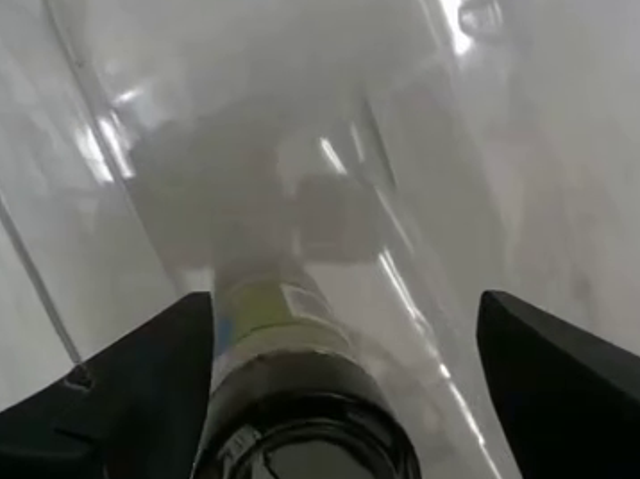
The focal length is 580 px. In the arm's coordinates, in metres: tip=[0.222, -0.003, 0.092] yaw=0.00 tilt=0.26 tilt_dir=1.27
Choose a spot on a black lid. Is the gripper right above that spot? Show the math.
Black lid: at (304, 478)
Spot straight below the gripper: (312, 244)
Offset right in the image ~ -0.011 m
Offset up in the image ~ -0.025 m
Image right, in the arm's axes = (cos(yaw), sin(yaw)) = (cos(0.00), sin(0.00)) = (1.000, 0.000)
Image up, in the arm's axes = (-sin(yaw), cos(yaw)) = (0.000, 1.000)
Move = offset right * image right + offset up * image up = -0.011 * (1.000, 0.000) + (-0.025) * (0.000, 1.000) = (-0.011, -0.025) m
Target = tip + move = (0.222, -0.003) + (-0.011, -0.025) = (0.211, -0.028) m
Length of the move = sqrt((-0.011)**2 + (-0.025)**2) = 0.027 m
Lined up (within 0.02 m)? 0.027 >= 0.02, so no
